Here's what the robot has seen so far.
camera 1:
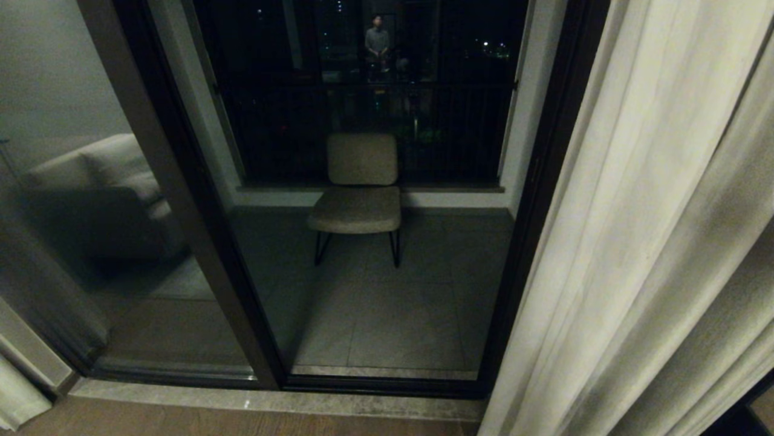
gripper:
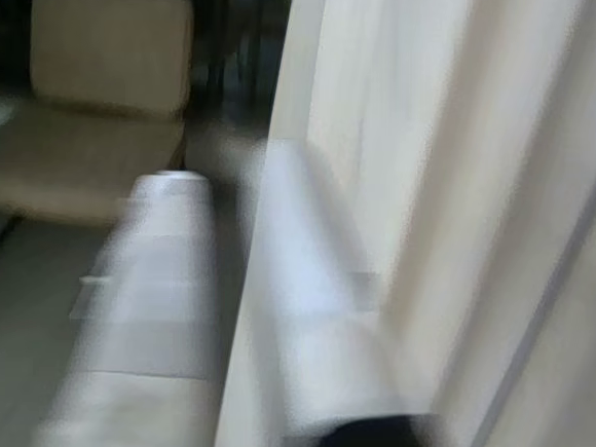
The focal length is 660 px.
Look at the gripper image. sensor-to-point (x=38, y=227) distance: 7.0 ft
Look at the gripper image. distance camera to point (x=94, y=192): 5.9 ft
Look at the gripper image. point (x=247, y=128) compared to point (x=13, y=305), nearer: point (x=13, y=305)
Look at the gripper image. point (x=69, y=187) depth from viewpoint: 6.0 ft
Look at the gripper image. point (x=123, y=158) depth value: 6.5 ft
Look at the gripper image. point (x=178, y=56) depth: 6.6 ft
